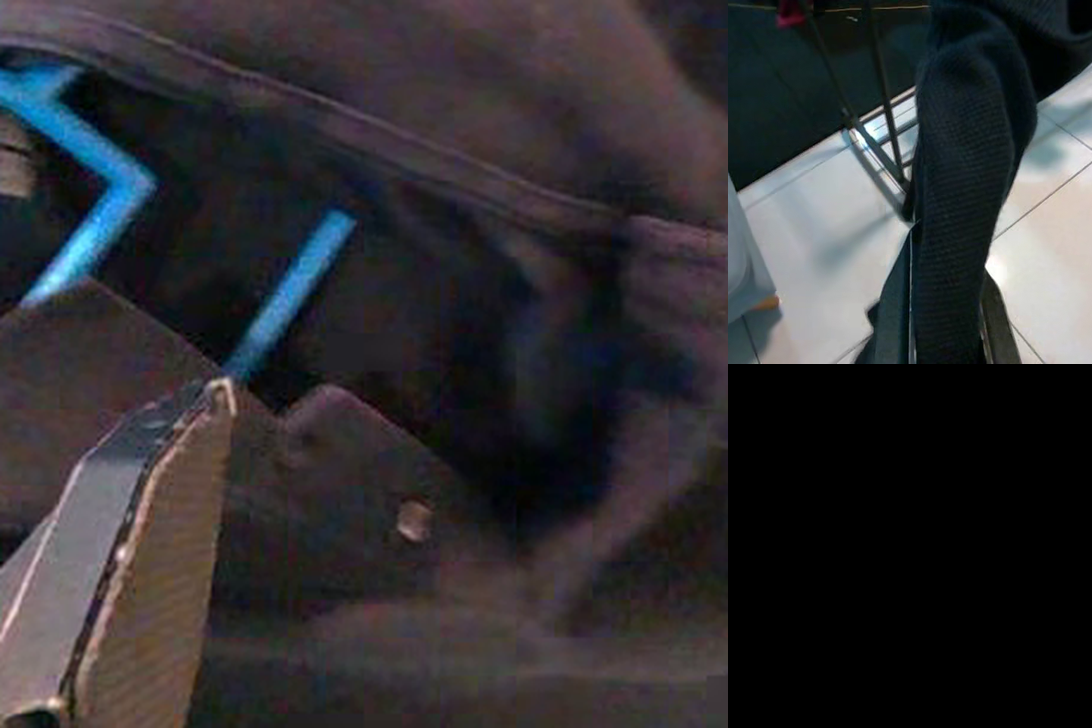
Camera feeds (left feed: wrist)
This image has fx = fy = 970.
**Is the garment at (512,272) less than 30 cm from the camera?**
Yes

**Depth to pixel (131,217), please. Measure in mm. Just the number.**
158

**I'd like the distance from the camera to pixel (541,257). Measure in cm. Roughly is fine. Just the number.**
16

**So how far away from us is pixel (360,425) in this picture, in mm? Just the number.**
166

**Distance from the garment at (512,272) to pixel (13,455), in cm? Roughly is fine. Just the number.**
8

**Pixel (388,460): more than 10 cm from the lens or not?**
Yes

